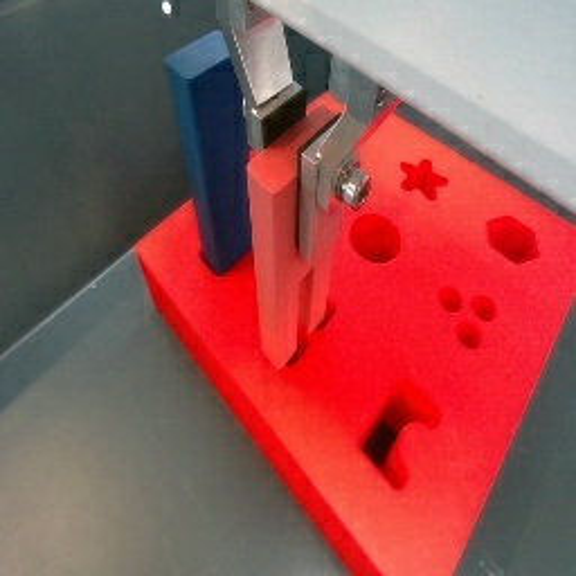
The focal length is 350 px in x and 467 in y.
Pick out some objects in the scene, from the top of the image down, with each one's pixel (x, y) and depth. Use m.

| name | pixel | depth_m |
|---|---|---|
| blue block | [208, 97] | 0.161 |
| red board with holes | [394, 424] | 0.219 |

